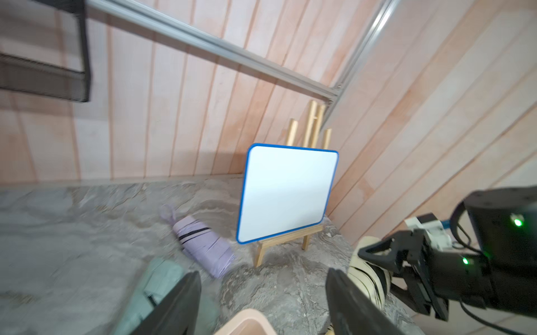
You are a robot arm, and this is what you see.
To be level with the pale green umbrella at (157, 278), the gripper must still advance 15.8 cm.
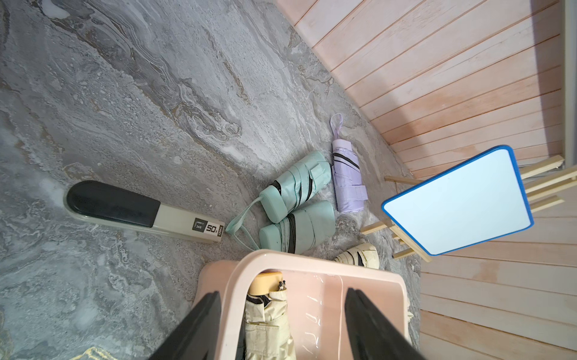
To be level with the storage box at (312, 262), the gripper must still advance 7.6 cm.
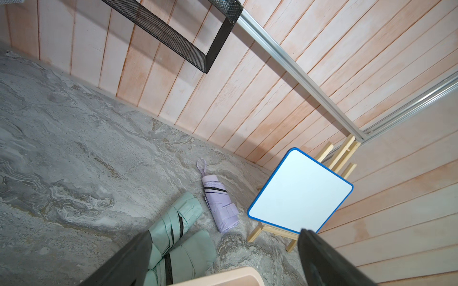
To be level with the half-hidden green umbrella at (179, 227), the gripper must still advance 17.4 cm.
